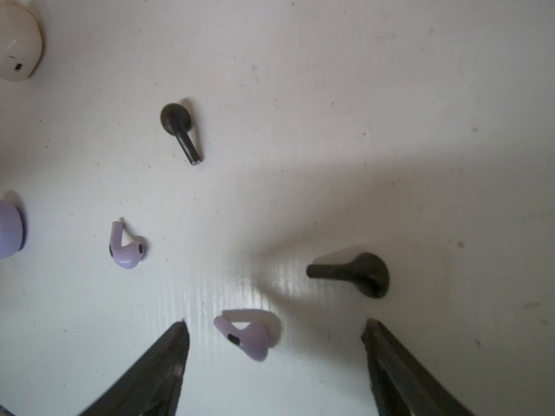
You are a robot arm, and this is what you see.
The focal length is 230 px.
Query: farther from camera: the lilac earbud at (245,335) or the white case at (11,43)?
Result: white case
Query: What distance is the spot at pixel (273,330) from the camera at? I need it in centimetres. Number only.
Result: 11.8
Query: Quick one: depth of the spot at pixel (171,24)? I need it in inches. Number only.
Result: 5.1
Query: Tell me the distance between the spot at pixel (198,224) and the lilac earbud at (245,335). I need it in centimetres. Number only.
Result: 5.8
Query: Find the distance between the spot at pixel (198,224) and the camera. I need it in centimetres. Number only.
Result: 13.0
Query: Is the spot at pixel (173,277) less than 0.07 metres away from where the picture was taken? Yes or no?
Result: No
